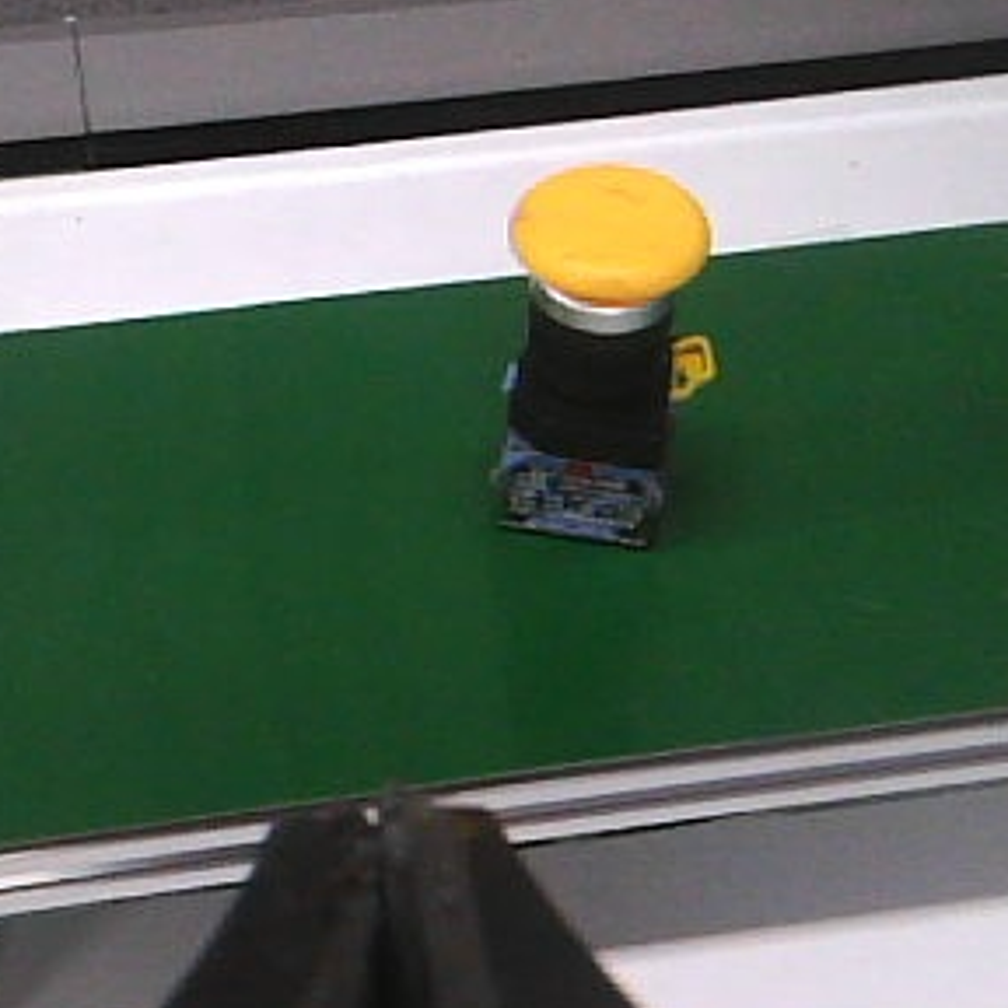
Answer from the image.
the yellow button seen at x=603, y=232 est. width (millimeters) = 37
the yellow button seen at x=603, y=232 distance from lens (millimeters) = 326
